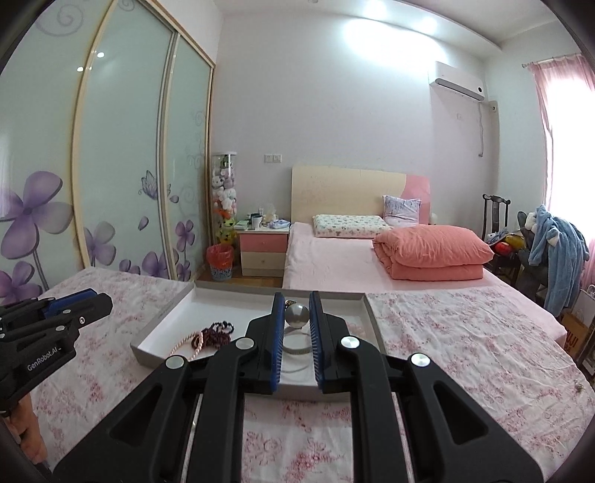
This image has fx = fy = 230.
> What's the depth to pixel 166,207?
It's 145.8 cm away.
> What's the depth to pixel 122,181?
It's 99.7 cm away.
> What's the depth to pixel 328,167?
It's 213.5 cm away.
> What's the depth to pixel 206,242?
It's 225.2 cm away.
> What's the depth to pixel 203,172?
It's 210.7 cm away.
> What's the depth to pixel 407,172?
It's 216.6 cm away.
